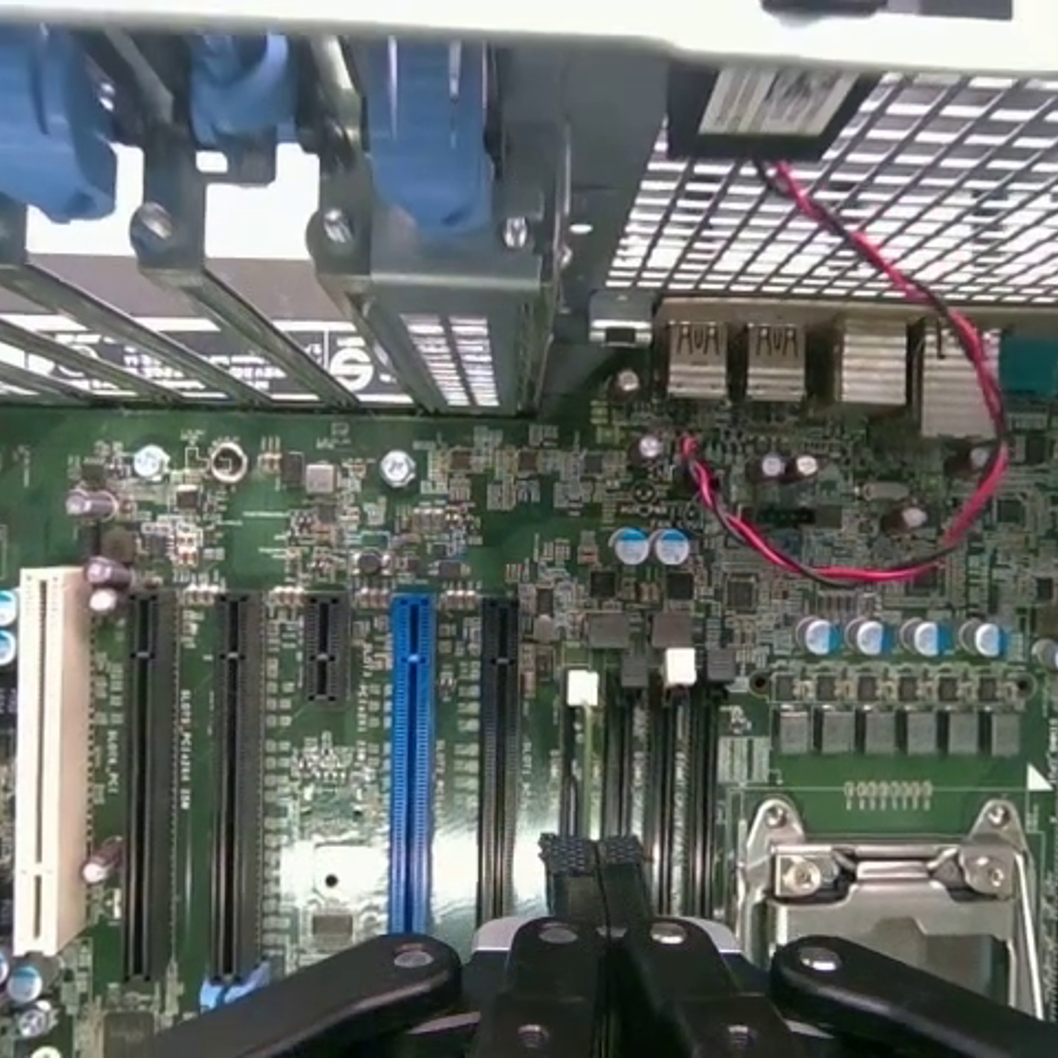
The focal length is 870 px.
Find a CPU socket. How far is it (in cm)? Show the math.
Pixel: (884, 873)
Edge pixels: (737, 905), (1034, 908)
Span in pixels = sqrt((1034 - 737)^2 + (908 - 905)^2) = 297 px
Physical span ≈ 7.3 cm
Distance = focal length * physical span / span in pixels = 870 * 7.3 / 297 = 21.4 cm
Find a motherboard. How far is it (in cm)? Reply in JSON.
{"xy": [510, 549], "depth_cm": 21.0}
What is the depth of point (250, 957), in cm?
20.4
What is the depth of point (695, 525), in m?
0.21
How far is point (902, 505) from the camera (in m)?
0.21
